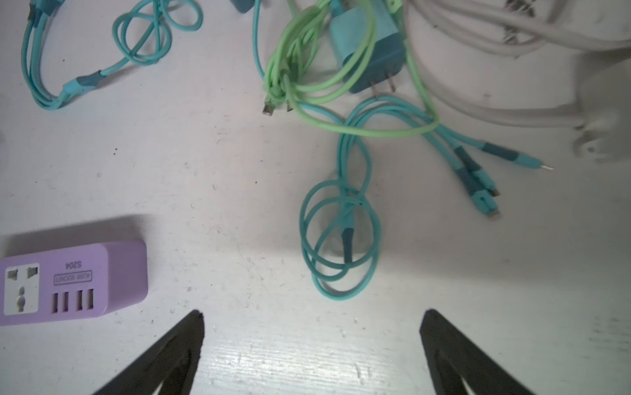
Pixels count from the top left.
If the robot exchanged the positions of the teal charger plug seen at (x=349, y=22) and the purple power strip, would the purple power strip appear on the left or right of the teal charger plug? right
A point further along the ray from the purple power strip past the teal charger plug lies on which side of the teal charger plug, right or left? right
